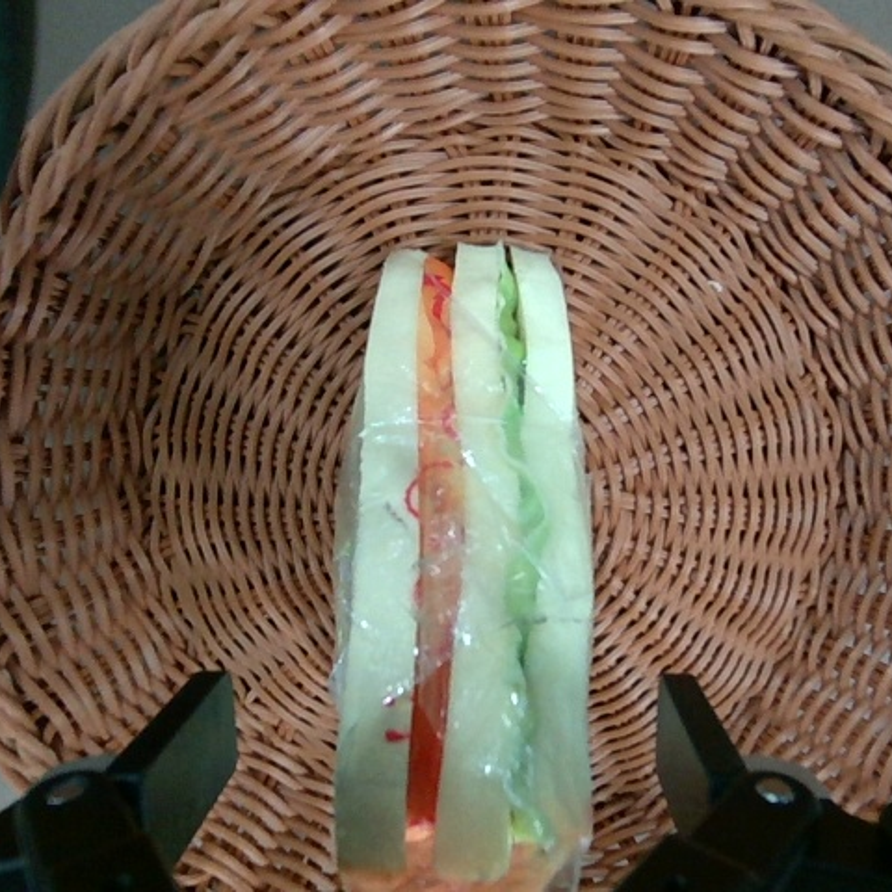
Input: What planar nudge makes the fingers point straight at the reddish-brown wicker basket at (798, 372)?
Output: 102 mm right and 67 mm up
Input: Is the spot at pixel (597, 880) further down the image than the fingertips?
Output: yes
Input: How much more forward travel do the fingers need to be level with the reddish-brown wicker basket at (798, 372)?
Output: 67 mm
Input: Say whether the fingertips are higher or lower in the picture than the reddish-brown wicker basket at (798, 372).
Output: lower
